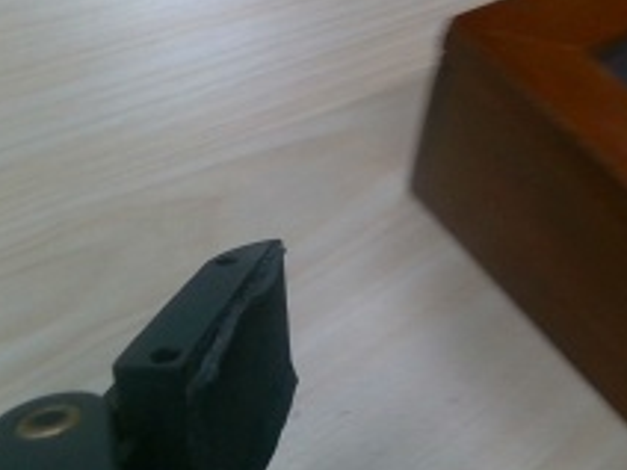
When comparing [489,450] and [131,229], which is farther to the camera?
[131,229]

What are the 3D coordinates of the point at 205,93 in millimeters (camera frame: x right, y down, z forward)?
(-33, -45, 214)

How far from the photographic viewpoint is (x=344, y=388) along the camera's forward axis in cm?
15.8

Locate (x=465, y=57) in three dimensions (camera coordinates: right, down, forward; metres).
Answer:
(0.038, -0.044, 0.154)

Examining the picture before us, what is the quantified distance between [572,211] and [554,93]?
0.091 feet

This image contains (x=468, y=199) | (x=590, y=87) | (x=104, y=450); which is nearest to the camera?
(x=104, y=450)

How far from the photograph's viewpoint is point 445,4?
25.0cm

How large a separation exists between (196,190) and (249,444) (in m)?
0.12

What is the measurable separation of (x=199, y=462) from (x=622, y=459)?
0.398 feet

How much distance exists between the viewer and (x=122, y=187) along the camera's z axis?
19.1 cm

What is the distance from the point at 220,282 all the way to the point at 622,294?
9.8 centimetres

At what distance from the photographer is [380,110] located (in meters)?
0.21

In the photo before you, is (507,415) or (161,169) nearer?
(507,415)

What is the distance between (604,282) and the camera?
141 millimetres

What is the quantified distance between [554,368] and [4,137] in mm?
167

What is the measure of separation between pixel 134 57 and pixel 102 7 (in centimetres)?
2.9

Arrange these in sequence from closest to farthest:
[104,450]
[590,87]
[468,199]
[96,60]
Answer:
[104,450], [590,87], [468,199], [96,60]

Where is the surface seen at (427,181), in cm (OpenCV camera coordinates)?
(3.4, -1.6, 18.5)

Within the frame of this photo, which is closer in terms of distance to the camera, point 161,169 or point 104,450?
point 104,450

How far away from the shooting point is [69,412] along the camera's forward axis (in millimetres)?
70

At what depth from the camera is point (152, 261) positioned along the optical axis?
0.582 feet

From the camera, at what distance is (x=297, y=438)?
15.0 cm

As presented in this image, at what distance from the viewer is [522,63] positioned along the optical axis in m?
0.15
